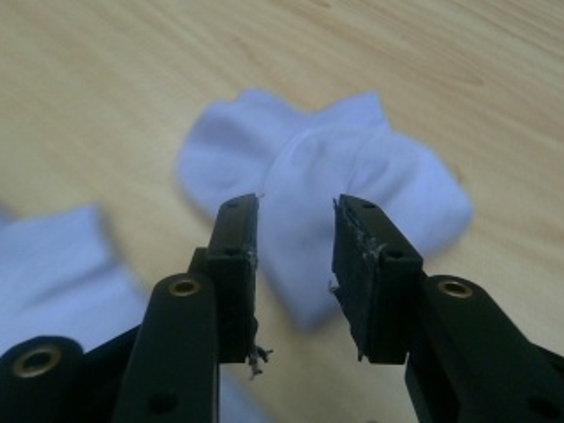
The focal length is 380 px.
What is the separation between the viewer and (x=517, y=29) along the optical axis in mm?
235

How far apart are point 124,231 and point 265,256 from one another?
6.2cm

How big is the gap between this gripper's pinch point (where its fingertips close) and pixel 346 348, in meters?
0.06

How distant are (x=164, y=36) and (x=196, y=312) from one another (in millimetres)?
192

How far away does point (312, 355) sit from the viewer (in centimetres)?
14.5

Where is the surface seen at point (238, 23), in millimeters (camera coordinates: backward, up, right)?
(-218, 108, -25)

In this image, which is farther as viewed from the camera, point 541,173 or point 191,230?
point 541,173

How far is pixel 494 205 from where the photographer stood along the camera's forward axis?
18.1 cm

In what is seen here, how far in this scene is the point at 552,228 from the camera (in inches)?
7.02

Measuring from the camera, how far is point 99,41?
0.20m

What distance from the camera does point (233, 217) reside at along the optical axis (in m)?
0.09

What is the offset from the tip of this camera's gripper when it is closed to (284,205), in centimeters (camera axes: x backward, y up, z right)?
(-4.2, 0.9, -0.1)

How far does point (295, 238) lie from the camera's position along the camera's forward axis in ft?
0.48

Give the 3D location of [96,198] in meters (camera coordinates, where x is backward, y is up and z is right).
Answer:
(-0.164, 0.006, -0.082)

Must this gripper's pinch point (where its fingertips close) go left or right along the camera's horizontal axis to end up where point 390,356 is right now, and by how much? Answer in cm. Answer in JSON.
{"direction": "right", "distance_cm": 2.0}

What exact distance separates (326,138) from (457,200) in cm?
6.2

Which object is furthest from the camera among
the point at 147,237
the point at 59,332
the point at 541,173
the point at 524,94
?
the point at 524,94

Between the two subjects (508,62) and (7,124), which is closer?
(7,124)

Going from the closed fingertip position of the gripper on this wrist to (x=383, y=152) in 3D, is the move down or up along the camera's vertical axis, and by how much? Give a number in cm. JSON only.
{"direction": "up", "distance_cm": 3.2}

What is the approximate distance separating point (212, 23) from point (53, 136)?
0.11m

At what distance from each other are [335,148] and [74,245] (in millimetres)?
113

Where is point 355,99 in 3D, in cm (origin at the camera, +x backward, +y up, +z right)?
(-19.3, 5.6, 3.6)

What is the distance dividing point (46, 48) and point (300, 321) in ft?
0.64

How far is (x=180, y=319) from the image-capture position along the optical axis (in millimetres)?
61

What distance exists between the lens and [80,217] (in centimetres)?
14.6

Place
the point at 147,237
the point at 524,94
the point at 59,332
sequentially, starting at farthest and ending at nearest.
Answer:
the point at 524,94 → the point at 147,237 → the point at 59,332

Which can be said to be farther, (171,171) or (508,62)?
(508,62)
